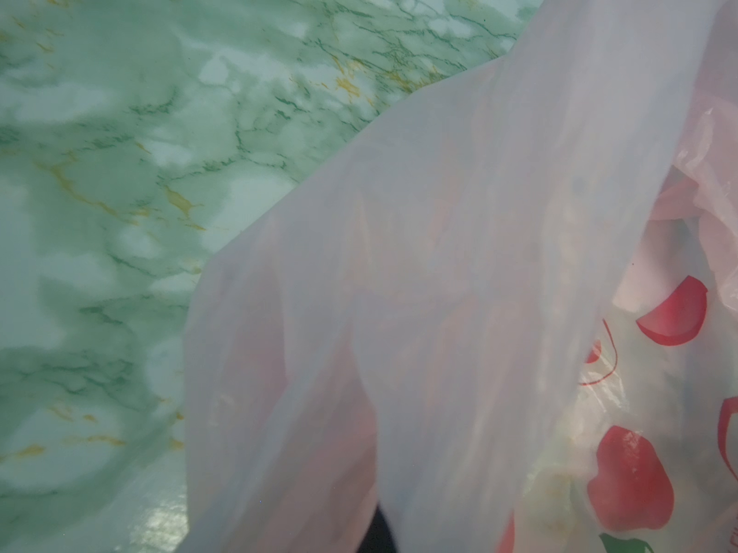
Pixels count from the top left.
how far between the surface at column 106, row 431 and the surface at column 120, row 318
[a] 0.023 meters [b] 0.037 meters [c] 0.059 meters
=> [b]
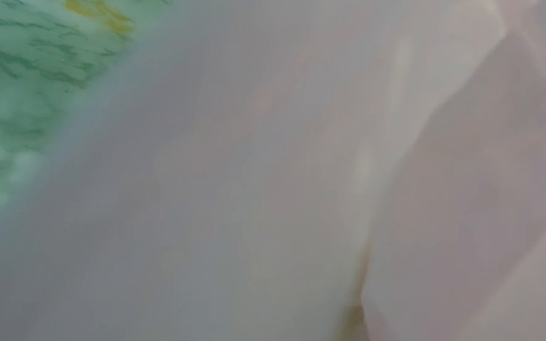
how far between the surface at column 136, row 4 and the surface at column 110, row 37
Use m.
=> 0.012 meters
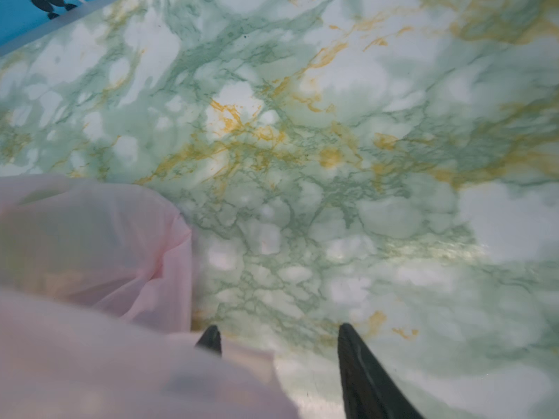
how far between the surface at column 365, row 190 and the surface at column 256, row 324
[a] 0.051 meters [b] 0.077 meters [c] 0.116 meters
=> [c]
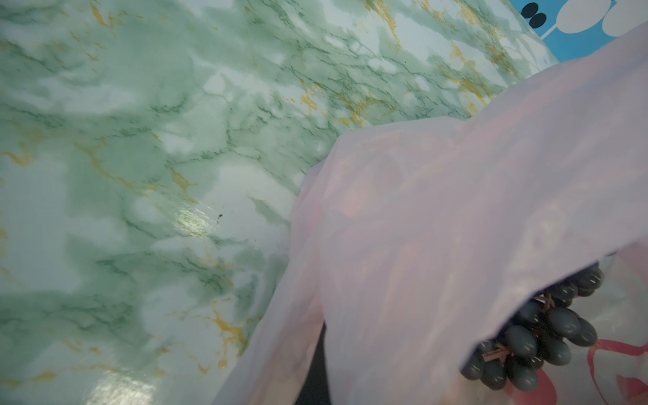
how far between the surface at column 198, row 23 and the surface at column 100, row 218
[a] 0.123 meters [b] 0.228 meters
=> [a]
